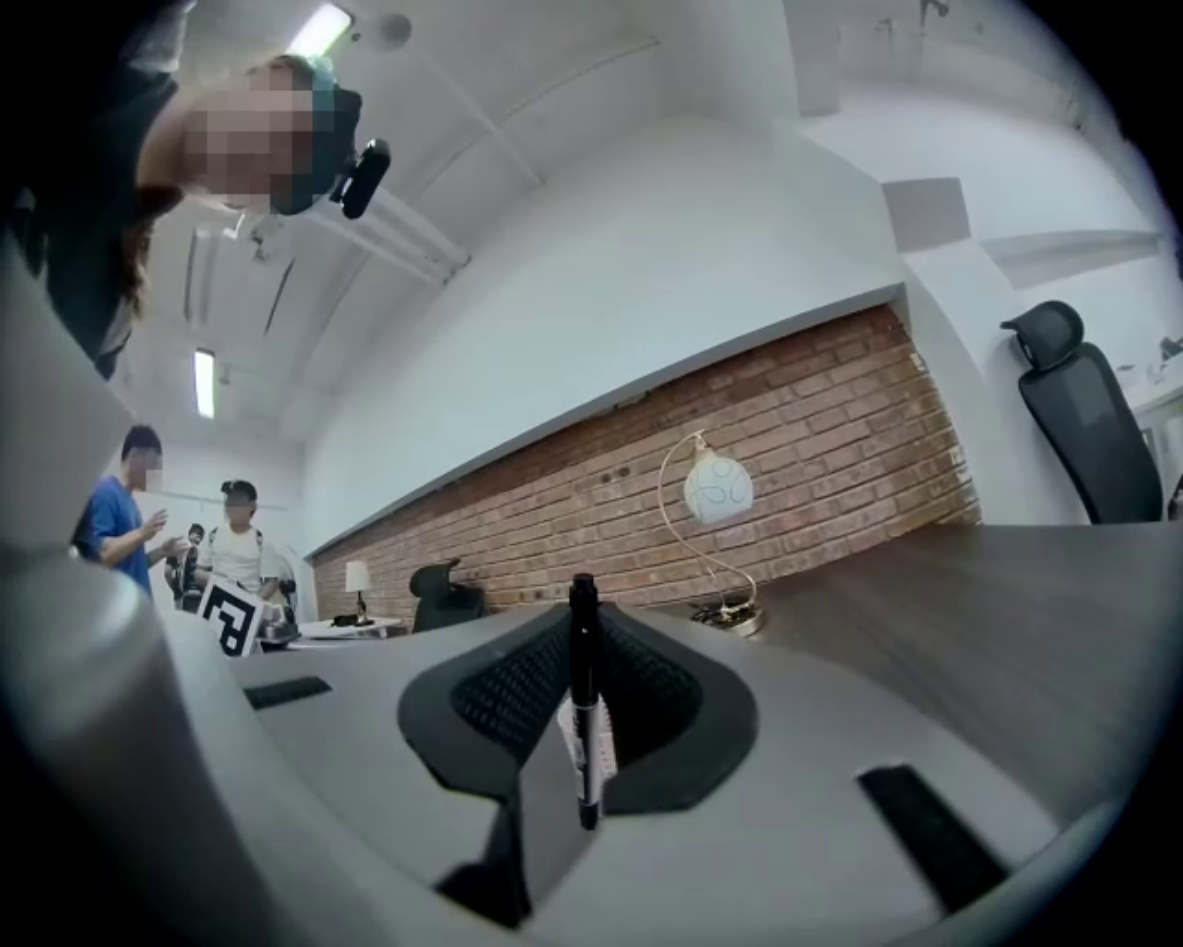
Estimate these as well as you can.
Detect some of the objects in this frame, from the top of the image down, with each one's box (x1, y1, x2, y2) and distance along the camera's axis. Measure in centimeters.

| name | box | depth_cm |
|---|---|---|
| white table lamp | [658, 431, 763, 636] | 47.2 |
| black office chair | [409, 559, 486, 634] | 107.0 |
| white table lamp | [346, 560, 372, 625] | 127.1 |

